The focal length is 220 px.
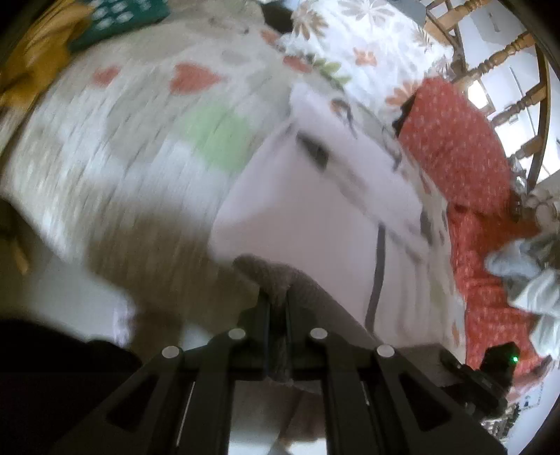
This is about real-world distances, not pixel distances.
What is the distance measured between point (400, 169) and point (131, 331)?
0.61 m

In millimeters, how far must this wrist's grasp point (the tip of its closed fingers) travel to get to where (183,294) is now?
76

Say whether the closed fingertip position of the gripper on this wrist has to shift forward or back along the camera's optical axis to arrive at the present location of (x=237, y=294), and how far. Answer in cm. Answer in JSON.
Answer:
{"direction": "forward", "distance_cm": 4.6}

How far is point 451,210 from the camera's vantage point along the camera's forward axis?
0.70 metres

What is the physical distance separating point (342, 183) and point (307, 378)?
0.29 meters

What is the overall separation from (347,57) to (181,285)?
624mm

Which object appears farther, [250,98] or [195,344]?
[250,98]

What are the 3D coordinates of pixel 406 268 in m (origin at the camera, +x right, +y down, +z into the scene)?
(0.236, 0.062, 0.338)

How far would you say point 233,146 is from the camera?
8.59 inches

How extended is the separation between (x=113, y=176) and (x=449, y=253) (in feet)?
2.92

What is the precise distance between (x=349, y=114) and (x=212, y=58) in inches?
13.46

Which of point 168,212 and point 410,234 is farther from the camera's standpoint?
point 410,234

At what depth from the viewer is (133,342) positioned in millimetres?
117

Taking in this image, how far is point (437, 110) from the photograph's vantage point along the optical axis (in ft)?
1.60

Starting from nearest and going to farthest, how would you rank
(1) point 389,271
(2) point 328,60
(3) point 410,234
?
(1) point 389,271, (3) point 410,234, (2) point 328,60

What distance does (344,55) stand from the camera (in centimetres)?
40.3

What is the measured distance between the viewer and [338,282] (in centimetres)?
23.7

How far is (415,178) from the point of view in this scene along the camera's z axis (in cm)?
55.1

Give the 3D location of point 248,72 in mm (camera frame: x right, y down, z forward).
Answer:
(-49, -278, 290)

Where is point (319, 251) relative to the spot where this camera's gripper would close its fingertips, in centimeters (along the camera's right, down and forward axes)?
(4.6, -1.7, 9.9)

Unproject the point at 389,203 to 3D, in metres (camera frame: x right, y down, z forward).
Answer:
(0.209, -0.058, 0.362)

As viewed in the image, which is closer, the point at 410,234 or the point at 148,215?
the point at 148,215

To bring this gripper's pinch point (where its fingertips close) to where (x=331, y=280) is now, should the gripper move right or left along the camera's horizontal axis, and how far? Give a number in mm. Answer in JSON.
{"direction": "right", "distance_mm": 61}

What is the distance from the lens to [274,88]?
0.32 meters

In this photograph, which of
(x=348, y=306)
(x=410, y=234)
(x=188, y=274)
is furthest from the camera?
(x=410, y=234)

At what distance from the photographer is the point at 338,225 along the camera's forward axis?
26.8 centimetres

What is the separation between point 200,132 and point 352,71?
1.606 feet
